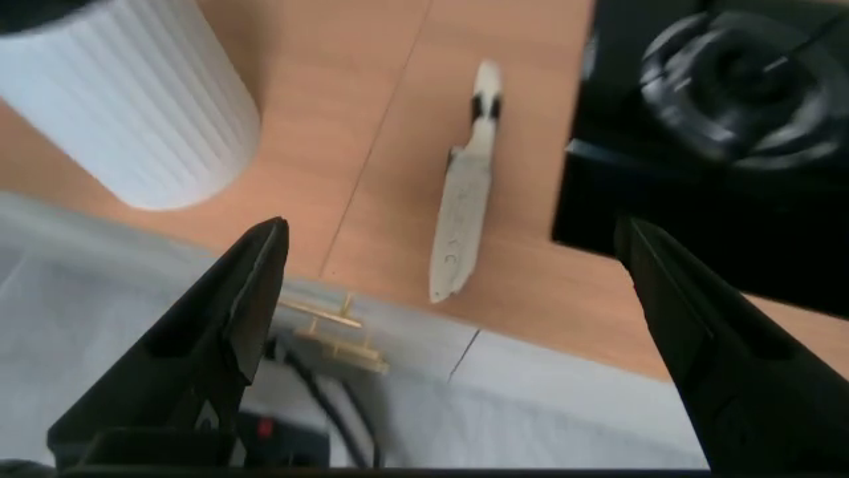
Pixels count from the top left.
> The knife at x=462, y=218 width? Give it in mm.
Approximately 41 millimeters.
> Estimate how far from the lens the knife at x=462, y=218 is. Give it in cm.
It's about 38 centimeters away.
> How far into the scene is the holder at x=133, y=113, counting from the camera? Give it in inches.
12 inches from the camera.
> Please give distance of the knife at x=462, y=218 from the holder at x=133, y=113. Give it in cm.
approx 26 centimeters
